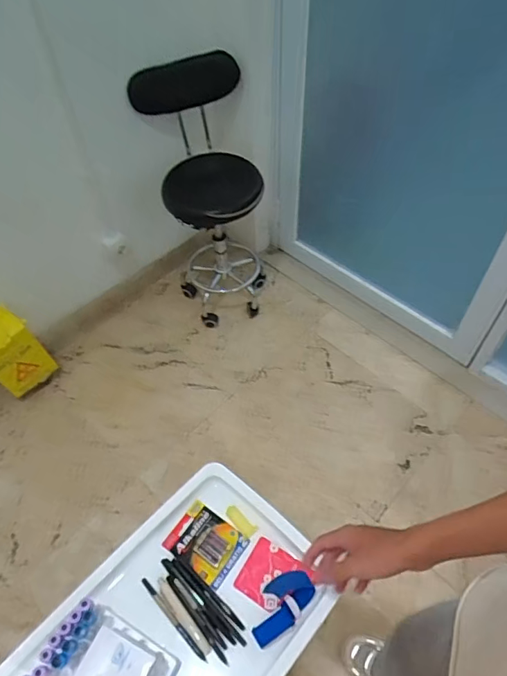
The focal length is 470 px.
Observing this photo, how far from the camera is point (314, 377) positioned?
1.579 metres

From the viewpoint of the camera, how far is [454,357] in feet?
5.155

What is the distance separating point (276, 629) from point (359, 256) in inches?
52.47

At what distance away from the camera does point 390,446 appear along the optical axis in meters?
1.423

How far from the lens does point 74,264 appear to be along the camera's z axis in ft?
5.365

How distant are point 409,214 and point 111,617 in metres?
1.339

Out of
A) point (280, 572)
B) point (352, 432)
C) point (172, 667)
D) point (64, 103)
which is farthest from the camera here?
point (352, 432)

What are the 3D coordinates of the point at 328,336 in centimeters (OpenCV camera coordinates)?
(26.3, -0.6, 166.1)

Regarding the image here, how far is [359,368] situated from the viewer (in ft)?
5.171

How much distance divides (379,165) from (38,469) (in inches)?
51.71

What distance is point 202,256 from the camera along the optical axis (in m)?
1.674

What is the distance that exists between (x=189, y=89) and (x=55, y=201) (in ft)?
1.746

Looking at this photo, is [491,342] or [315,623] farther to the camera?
[491,342]

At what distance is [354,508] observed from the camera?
1316mm

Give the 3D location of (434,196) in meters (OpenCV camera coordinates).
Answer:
(0.537, -0.420, 1.408)

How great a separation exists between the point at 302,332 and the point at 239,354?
239mm

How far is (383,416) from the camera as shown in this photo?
1.480 metres

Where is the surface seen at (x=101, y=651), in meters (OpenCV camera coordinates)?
(-0.180, 0.372, 0.563)

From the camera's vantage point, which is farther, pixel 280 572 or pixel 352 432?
pixel 352 432

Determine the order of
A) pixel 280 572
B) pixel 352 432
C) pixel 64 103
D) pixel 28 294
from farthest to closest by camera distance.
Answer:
pixel 28 294
pixel 352 432
pixel 64 103
pixel 280 572

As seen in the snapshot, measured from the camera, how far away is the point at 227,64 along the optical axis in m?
1.321

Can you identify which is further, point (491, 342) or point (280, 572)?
point (491, 342)

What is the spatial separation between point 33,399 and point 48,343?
0.668ft
